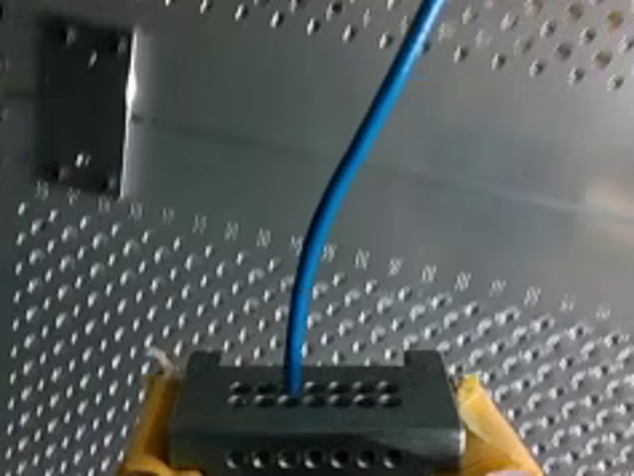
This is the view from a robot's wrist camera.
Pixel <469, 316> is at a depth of 19 inches.
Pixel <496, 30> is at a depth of 17 inches.
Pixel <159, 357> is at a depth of 20 inches.
